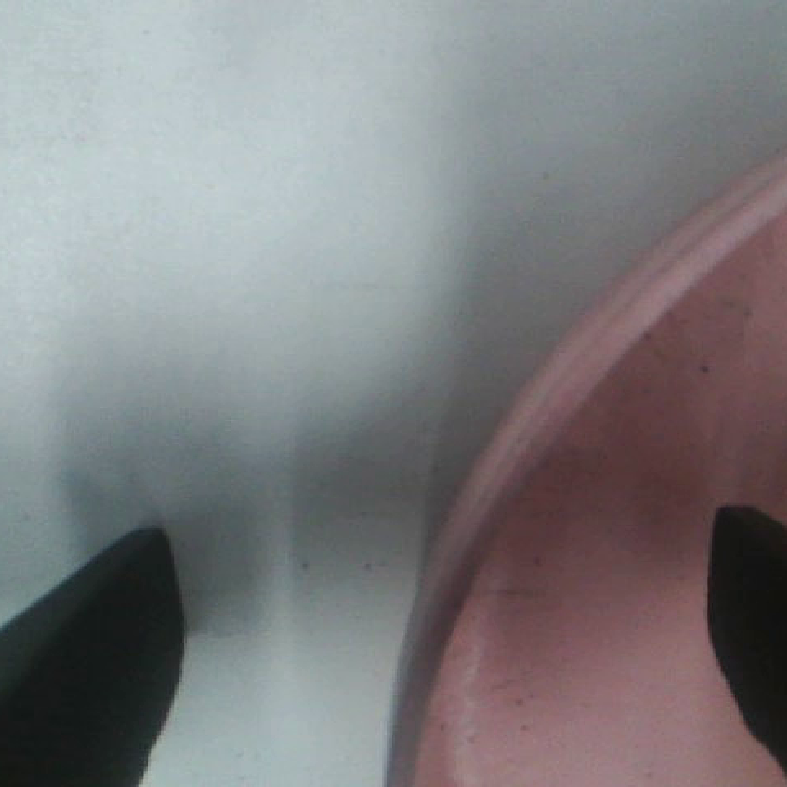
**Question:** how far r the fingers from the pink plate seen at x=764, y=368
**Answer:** About 5.9 centimeters straight-line.

